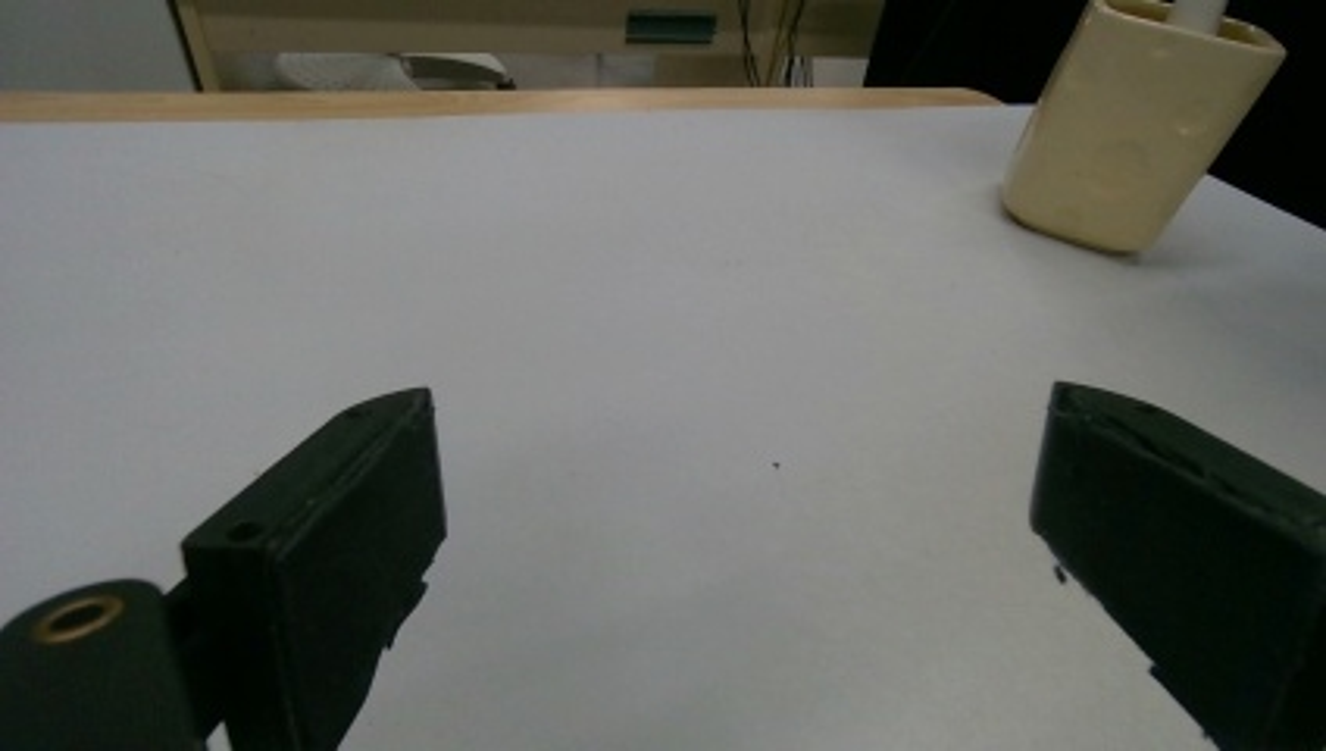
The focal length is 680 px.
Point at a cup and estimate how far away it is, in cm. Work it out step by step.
Location: (1152, 89)
Edge pixels: (1048, 80), (1211, 161)
Span in pixels = sqrt((1211 - 1048)^2 + (161 - 80)^2) = 182 px
True span ≈ 8.6 cm
Distance = focal length * true span / span in pixels = 680 * 8.6 / 182 = 32.1 cm
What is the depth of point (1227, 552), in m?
0.07
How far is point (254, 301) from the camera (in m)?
0.24
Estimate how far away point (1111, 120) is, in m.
0.33
